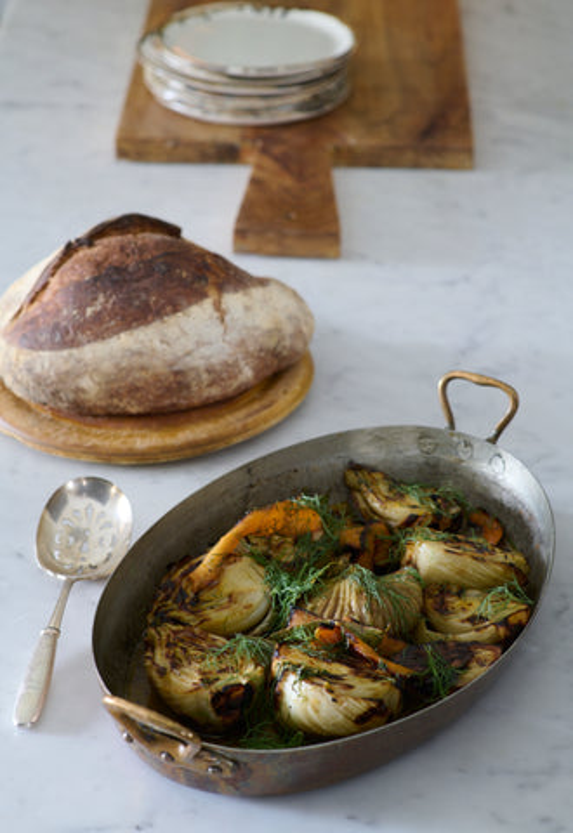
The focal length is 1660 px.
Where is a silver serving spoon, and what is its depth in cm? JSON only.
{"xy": [73, 557], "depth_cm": 113.5}
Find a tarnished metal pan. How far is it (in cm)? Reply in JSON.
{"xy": [268, 486], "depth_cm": 113.3}
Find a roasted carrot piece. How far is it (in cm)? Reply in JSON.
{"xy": [257, 524], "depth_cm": 106.2}
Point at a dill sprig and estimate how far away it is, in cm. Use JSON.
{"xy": [502, 599], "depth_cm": 102.3}
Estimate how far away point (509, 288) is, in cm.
148.5
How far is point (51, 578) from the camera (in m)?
1.132
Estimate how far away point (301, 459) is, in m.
1.145
